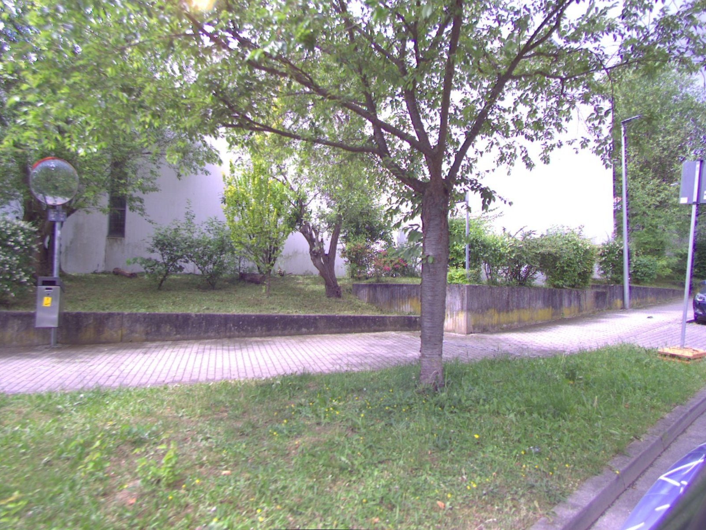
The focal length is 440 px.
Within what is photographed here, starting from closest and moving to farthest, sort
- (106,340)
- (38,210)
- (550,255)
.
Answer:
(106,340) → (38,210) → (550,255)

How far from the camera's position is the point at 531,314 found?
11078 mm

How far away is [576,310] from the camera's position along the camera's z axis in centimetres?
1295

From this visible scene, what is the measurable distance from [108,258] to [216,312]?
7919 millimetres

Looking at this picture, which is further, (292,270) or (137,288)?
(292,270)

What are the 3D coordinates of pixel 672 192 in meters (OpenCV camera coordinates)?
(14.38, -3.18, 20.86)

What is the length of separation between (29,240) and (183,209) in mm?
7012

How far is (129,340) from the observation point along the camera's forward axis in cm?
801

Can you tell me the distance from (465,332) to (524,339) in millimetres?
1165

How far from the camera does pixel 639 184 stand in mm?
20652

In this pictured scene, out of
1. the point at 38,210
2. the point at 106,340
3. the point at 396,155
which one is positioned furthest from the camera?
the point at 38,210

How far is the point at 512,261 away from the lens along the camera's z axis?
10.6 metres

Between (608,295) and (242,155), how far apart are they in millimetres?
13524

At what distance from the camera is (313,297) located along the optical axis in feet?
35.9

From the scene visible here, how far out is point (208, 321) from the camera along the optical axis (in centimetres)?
843

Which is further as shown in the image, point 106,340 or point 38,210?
point 38,210

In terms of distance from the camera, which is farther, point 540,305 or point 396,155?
point 540,305

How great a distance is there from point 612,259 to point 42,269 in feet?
57.5

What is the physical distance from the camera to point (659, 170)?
23078mm

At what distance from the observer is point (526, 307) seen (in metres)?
10.9

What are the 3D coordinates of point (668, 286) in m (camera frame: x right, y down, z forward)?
(12.52, 0.82, 18.43)

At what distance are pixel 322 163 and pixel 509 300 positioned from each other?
17.9 feet

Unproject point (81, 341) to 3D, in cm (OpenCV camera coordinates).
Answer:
(-501, 136, 777)
